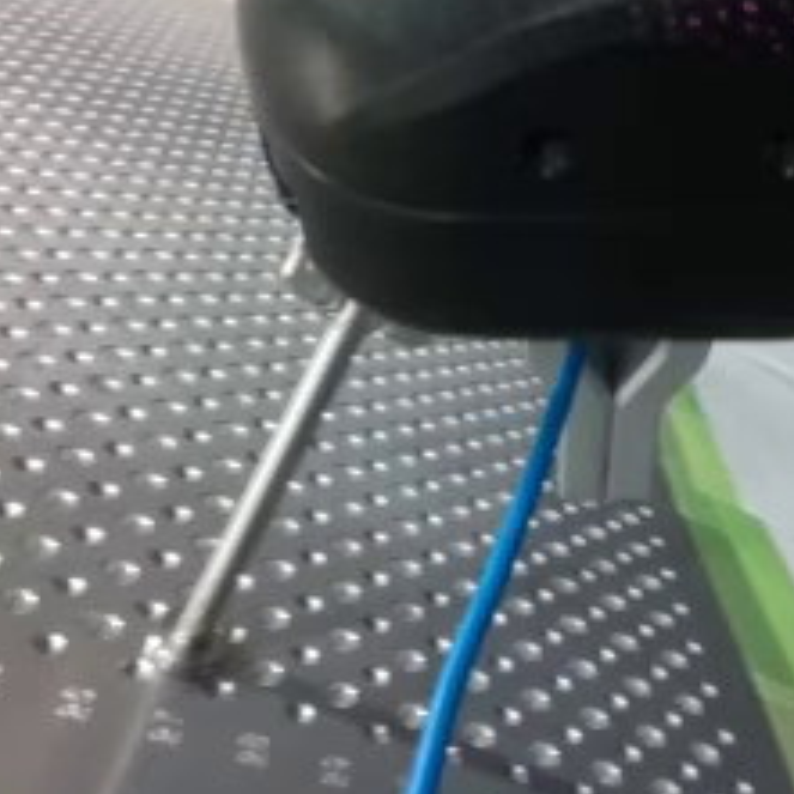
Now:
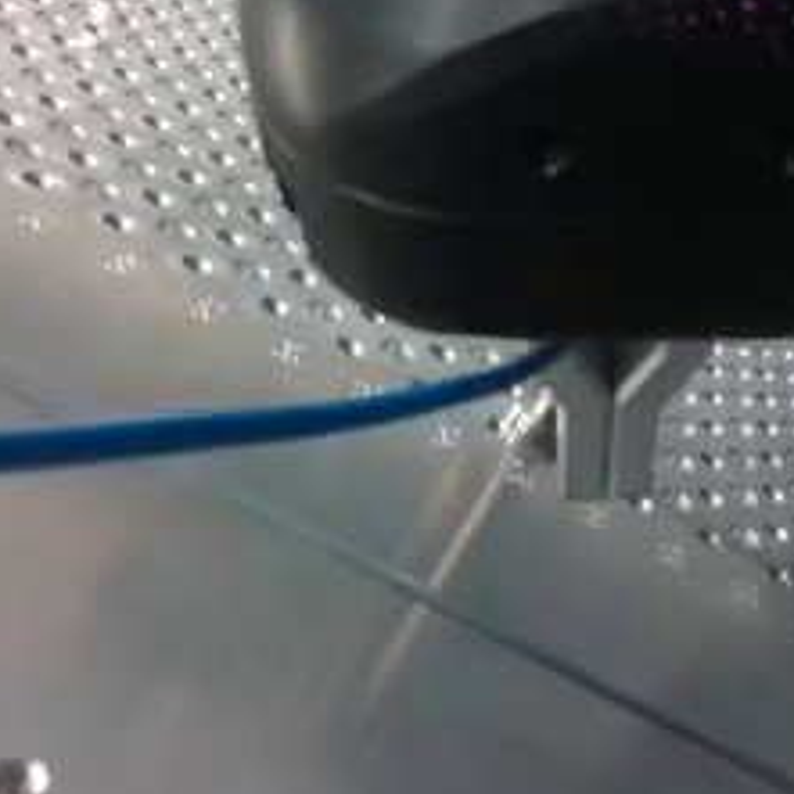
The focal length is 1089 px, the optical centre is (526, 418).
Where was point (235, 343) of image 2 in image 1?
out of view
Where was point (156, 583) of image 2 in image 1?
out of view
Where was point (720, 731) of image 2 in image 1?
out of view
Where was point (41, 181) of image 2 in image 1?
out of view
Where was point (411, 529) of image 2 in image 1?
out of view
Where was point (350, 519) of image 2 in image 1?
out of view
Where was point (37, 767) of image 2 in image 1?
out of view
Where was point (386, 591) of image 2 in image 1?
out of view
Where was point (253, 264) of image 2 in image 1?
out of view
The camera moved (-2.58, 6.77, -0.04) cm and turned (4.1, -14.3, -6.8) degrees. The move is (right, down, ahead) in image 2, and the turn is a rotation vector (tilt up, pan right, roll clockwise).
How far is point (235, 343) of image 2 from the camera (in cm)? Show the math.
Same point in image 1: out of view, so can't triangulate
Depth ≈ 23.8 cm
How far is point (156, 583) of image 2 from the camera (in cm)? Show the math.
Same point in image 1: out of view, so can't triangulate
Depth ≈ 17.4 cm
